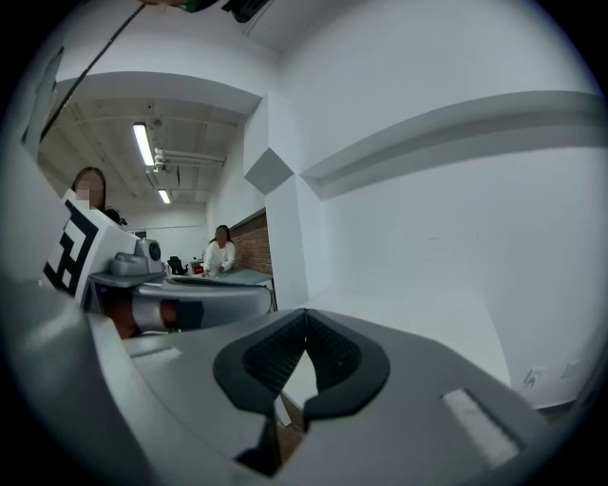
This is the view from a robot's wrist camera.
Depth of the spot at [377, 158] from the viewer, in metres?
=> about 0.598 metres
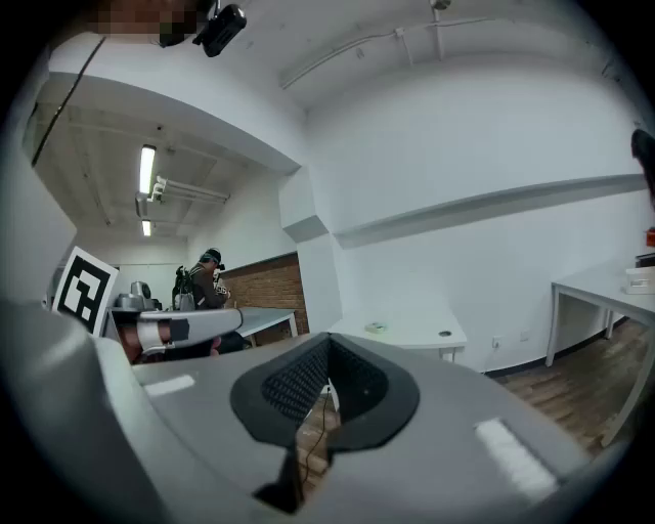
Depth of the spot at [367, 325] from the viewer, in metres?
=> about 0.878 metres
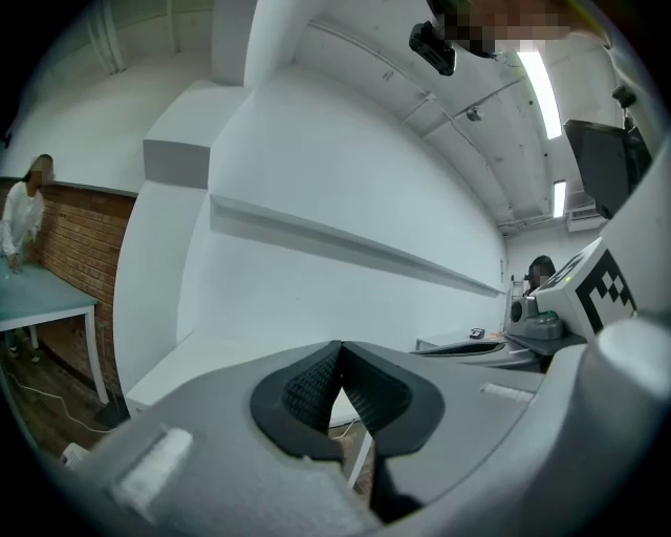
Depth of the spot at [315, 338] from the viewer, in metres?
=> about 0.937 metres
